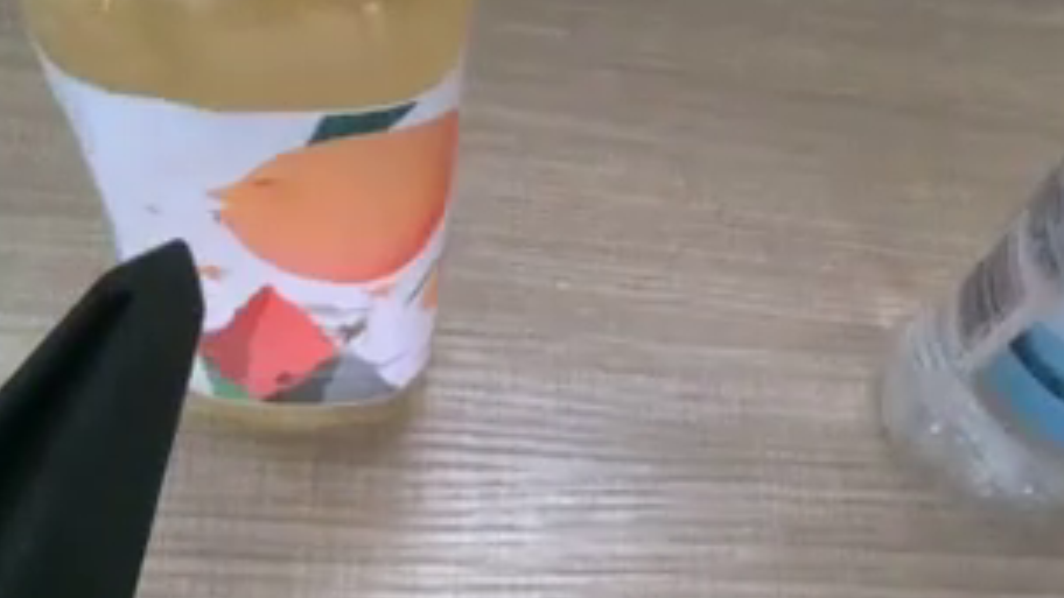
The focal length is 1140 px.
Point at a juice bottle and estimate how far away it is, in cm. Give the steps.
Pixel: (250, 57)
Endpoints: (43, 62), (463, 62)
Apparent size = 463 − 43 = 420 px
True size ≈ 6.0 cm
Depth = focal length × true size / apparent size = 1140 × 6.0 / 420 = 16.3 cm
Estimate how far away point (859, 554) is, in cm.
28.8
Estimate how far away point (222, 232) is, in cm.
19.2
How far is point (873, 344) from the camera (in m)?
0.314
